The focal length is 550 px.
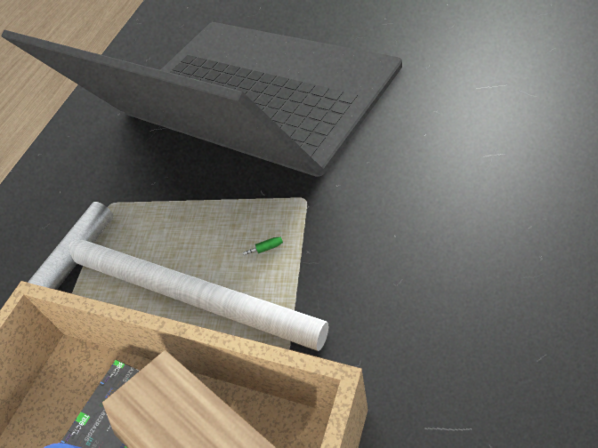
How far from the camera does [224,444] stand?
34.6 cm

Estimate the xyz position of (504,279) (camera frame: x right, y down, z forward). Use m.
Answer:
(0.175, 0.047, 0.482)

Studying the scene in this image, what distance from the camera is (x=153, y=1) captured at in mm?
897

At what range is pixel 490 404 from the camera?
419mm

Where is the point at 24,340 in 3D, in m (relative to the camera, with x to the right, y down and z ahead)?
(-0.237, 0.100, 0.461)

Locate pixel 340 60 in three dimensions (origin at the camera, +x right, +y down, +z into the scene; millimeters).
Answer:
(51, -206, 694)

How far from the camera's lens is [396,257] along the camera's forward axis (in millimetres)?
512

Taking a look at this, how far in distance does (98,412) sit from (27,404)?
9.6cm

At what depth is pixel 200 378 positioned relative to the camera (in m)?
0.460

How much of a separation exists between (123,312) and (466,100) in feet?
1.430

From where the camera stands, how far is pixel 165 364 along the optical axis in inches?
15.02

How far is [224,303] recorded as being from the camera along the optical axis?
1.569 ft

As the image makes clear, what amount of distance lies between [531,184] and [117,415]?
0.422 metres

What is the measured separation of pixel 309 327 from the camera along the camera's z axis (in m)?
0.450

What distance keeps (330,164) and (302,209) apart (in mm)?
65

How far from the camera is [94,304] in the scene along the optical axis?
435mm
